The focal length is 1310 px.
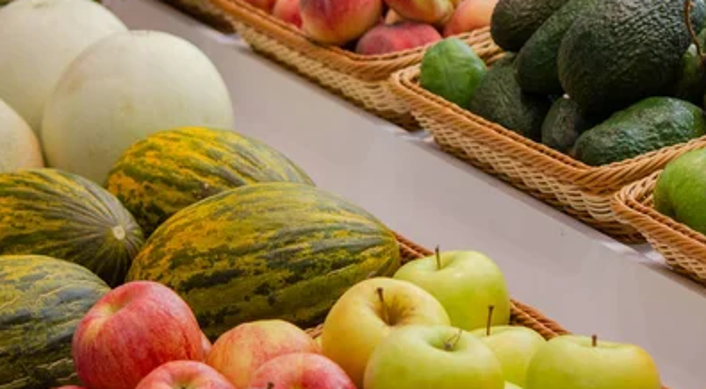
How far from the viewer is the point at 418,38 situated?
106 inches

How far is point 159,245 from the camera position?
181cm

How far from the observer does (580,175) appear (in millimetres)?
2057

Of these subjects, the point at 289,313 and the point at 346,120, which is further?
the point at 346,120

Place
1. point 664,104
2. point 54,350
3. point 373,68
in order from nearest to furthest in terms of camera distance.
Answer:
point 54,350 < point 664,104 < point 373,68

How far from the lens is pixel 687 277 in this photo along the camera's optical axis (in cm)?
191

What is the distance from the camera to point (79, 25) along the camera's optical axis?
2582mm

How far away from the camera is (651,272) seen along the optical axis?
6.34 ft

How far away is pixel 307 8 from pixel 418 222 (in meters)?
0.57

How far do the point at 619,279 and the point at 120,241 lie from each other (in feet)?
2.48

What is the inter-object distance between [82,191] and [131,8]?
5.42 ft

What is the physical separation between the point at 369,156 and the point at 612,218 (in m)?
0.65

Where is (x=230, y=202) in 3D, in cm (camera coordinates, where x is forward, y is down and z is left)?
(181, 1, 17)

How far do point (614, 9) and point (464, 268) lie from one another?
28.7 inches

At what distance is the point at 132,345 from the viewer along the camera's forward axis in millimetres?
1322

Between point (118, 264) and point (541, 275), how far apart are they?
696mm

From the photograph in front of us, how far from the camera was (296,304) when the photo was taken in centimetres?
174

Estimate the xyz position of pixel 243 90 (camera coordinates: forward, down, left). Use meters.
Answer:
(3.03, -0.24, 0.25)

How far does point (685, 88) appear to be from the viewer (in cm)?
221

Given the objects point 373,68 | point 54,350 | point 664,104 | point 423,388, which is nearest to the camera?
point 423,388

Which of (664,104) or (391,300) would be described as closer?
(391,300)

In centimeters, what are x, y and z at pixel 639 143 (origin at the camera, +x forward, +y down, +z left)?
(210, -8, -46)

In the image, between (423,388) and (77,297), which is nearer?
(423,388)
